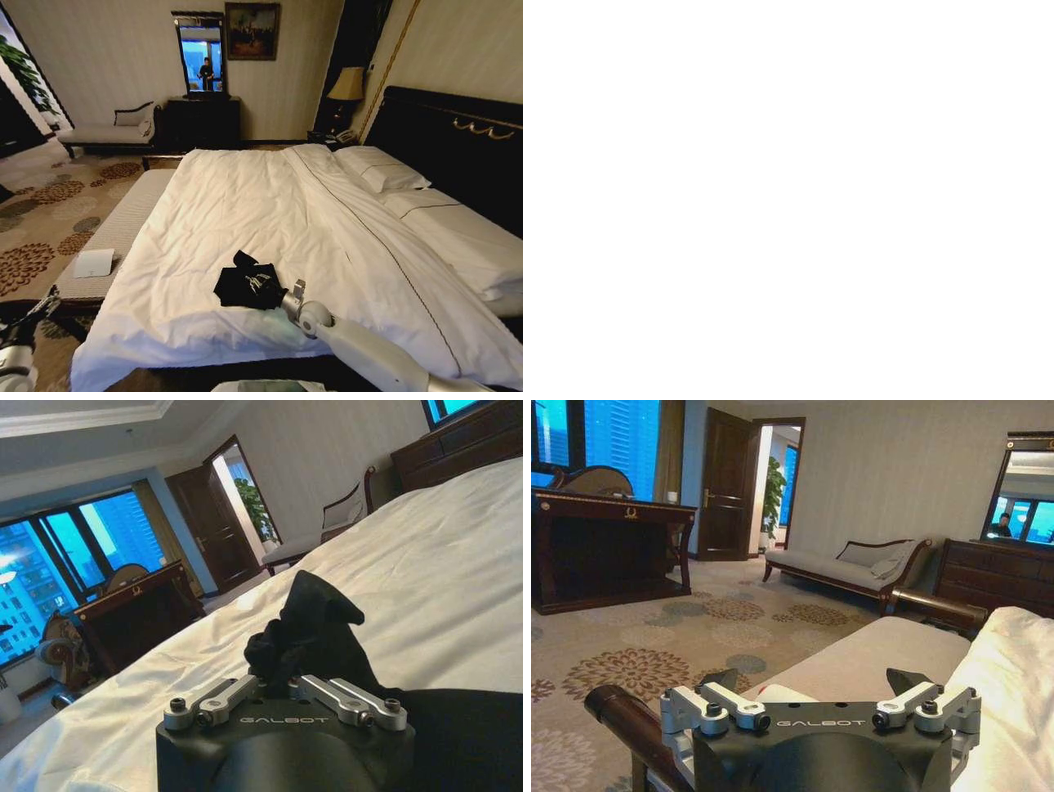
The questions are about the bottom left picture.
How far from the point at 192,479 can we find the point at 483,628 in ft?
16.94

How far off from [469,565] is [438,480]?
2704mm

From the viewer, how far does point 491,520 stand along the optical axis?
0.62 m

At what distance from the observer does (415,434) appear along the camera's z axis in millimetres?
3083

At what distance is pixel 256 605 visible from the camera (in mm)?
796

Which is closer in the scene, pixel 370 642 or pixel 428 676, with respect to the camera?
pixel 428 676

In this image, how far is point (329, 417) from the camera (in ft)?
11.68

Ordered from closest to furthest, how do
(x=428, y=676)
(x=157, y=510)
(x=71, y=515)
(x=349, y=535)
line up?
(x=428, y=676)
(x=349, y=535)
(x=71, y=515)
(x=157, y=510)

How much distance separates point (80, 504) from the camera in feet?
15.75

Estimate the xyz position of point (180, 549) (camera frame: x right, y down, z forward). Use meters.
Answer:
(-1.293, -0.810, 5.337)

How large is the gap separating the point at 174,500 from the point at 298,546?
2.23m

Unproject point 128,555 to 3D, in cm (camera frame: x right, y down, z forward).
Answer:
(-209.3, -69.1, 514.6)

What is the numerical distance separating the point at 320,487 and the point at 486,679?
4.08 m

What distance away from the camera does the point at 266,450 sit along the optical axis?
4.32 meters

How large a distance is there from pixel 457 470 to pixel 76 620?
3.45 metres

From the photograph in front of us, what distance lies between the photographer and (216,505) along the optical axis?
5171 millimetres

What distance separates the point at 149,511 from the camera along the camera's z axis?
5.27m

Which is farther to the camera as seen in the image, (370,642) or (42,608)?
(42,608)

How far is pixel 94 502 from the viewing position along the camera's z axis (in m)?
4.91

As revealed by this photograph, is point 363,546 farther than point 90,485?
No

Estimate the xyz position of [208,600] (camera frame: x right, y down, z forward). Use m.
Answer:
(-0.779, 0.034, 5.108)

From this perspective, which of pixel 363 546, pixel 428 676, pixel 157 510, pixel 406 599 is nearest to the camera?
pixel 428 676

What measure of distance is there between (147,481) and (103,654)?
3323mm
